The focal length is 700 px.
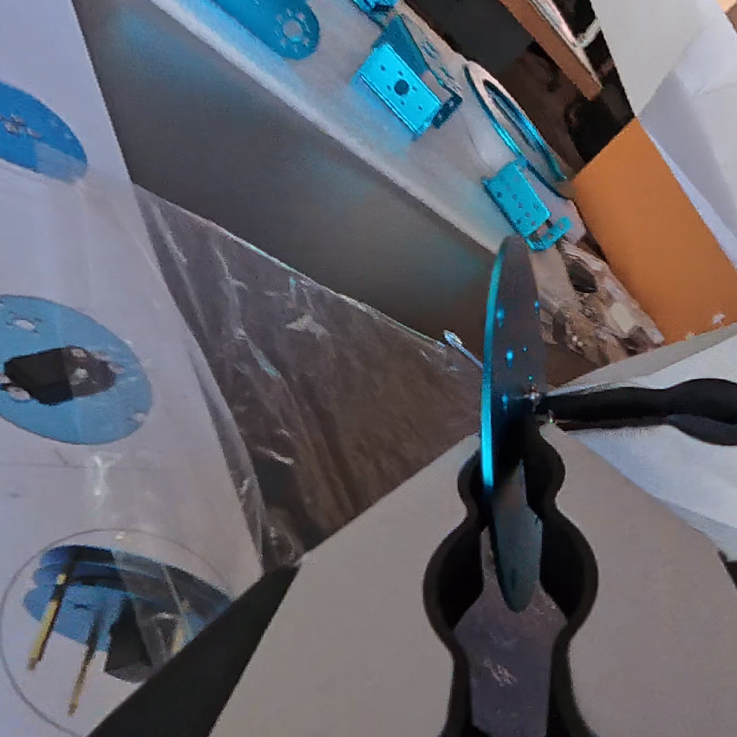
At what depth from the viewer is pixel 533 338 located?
0.493ft

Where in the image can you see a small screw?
[536,401]

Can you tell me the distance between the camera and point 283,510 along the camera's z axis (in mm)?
189

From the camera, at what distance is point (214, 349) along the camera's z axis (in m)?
0.213

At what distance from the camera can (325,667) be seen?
0.254 ft

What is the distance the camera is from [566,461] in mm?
112

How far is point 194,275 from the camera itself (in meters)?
0.230

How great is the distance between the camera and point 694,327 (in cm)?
52.9

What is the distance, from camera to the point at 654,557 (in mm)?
87
